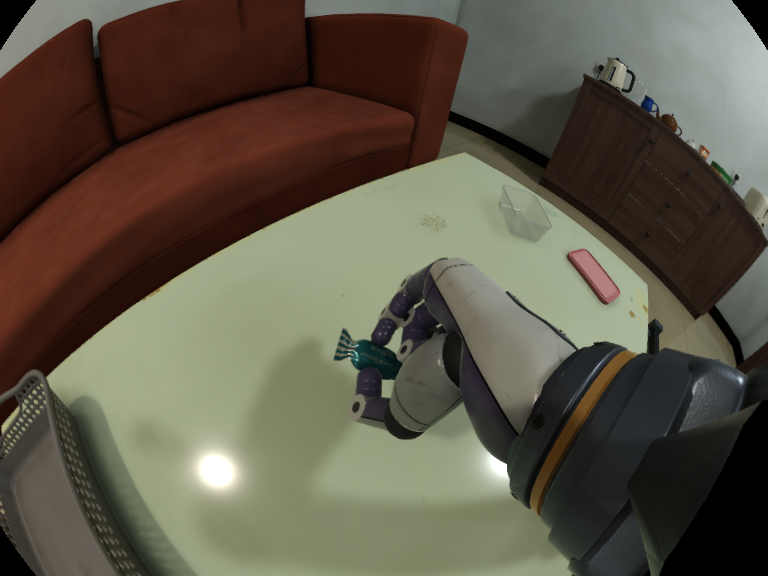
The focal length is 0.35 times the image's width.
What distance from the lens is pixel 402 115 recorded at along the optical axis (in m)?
0.760

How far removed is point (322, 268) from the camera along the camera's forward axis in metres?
0.339

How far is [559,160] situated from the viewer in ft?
4.309

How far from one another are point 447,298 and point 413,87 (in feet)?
3.019

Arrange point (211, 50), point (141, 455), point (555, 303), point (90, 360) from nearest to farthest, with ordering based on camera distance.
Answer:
point (141, 455) → point (90, 360) → point (555, 303) → point (211, 50)

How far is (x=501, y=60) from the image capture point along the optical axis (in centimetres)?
144.9

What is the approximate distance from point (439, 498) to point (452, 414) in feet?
0.281

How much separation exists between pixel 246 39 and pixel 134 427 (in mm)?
1162

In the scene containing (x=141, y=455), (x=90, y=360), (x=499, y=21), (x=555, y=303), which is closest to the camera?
(x=141, y=455)

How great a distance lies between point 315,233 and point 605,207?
176.1cm

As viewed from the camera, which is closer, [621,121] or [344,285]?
[344,285]

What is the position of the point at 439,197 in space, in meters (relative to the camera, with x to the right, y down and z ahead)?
(0.104, -0.170, 0.486)

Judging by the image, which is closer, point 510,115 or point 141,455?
point 141,455

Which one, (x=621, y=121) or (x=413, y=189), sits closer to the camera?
(x=413, y=189)

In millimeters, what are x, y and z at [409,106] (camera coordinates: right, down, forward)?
(88, -626, 792)

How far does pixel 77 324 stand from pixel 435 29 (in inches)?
47.32

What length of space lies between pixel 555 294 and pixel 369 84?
95.8 centimetres

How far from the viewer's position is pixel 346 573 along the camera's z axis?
13.7cm

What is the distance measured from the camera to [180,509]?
0.457 ft

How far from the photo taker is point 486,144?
182.7 centimetres

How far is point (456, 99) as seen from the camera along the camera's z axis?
192.0cm

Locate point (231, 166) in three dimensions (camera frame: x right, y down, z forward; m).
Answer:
(-0.312, -0.249, 0.459)

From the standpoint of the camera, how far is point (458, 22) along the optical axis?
1.411 metres
